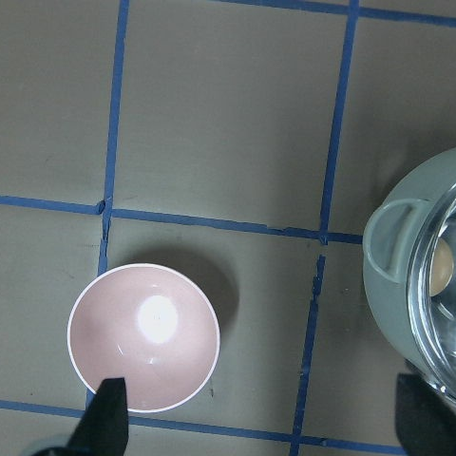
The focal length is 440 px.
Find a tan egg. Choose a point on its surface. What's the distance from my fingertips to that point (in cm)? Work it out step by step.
Where the fingertips would meet: at (258, 387), depth ~ 16.0 cm
Tan egg: at (442, 270), depth ~ 40.8 cm
Ahead = object depth - fingertip depth = 40.8 - 16.0 = 24.8 cm
Right of the fingertips ~ 19.0 cm
Down from the fingertips ~ -2.0 cm
Total distance = sqrt(ahead**2 + right**2 + down**2) = sqrt(24.8**2 + 19.0**2 + (-2.0)**2) = 31.3 cm
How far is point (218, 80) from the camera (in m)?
0.471
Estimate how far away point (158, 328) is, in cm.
49.3
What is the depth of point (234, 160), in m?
0.479
